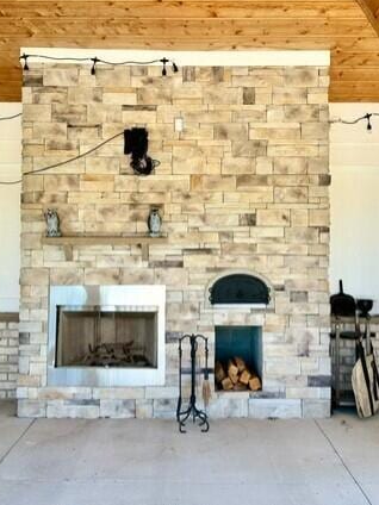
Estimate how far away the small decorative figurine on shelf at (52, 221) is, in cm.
427.3
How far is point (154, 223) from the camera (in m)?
4.297
